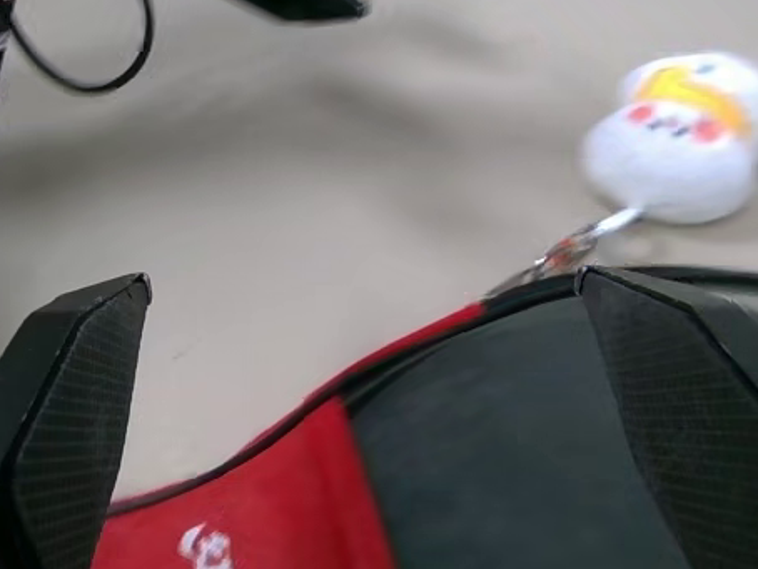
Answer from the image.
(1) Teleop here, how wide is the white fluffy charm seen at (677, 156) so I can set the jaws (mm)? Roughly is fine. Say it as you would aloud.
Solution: Fifty-five millimetres.
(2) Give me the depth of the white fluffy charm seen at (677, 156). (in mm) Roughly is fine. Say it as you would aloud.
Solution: Two hundred twenty-four millimetres.
